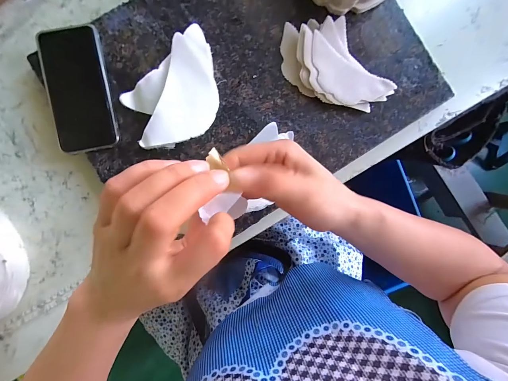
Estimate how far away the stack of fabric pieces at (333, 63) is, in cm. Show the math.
Edge pixels: (290, 82), (393, 82)
Real size across the view ≈ 14.7 cm
Size in the image = 393 − 290 = 103 px
Focal length ≈ 250 px
Distance = focal length × real size ÷ size in the image = 250 × 14.7 ÷ 103 = 35.7 cm
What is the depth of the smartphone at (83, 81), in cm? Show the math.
Edge pixels: (65, 27), (91, 151)
Real size across the view ≈ 16.9 cm
Size in the image = √((91 − 65)² + (151 − 27)²) = 127 px
Distance = focal length × real size ÷ size in the image = 250 × 16.9 ÷ 127 = 33.3 cm
